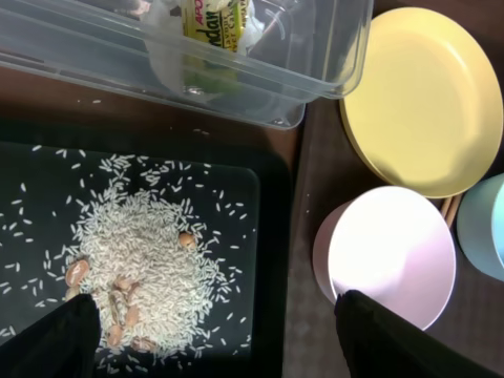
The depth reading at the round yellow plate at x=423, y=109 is thirty-four centimetres.
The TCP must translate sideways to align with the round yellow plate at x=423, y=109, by twenty-one centimetres to the right.
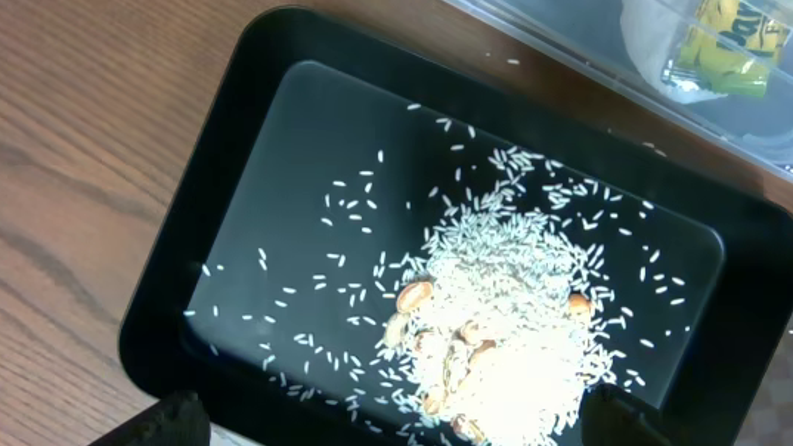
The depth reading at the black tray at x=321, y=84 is twenty-five centimetres.
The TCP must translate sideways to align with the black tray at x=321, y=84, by three centimetres to the left.
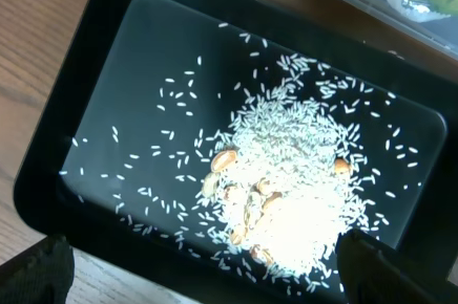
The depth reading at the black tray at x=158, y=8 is twenty-five centimetres.
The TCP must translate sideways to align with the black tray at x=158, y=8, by three centimetres to the left.
